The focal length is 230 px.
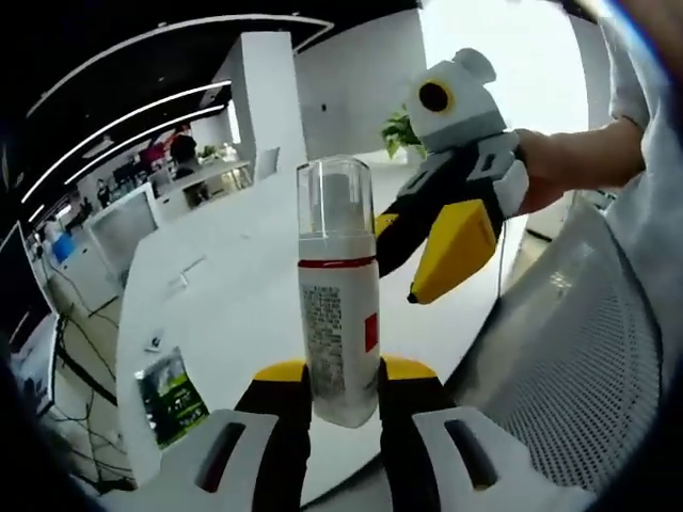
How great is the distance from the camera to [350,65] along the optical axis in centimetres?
233.8

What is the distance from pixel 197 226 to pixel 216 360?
64.7cm

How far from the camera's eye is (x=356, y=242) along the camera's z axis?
0.078m

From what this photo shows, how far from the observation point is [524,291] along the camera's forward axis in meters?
0.248

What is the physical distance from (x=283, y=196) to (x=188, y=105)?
5.669m

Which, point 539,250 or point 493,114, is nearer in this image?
point 493,114

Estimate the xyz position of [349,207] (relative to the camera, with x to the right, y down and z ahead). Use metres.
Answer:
(0.001, -0.017, 0.078)

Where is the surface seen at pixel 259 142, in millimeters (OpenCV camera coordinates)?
(-1085, -1436, 2465)

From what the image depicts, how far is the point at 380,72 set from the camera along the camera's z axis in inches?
84.74

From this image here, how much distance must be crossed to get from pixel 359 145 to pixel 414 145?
2.263 m

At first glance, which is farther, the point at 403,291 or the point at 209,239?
the point at 209,239

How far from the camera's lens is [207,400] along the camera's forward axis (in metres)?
0.215

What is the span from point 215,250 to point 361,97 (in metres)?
2.970

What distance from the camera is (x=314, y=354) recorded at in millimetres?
85

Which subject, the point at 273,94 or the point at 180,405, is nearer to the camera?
the point at 180,405

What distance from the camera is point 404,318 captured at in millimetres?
315

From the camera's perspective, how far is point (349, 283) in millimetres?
77

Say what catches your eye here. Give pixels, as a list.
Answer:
- clear-capped bottle (338, 299)
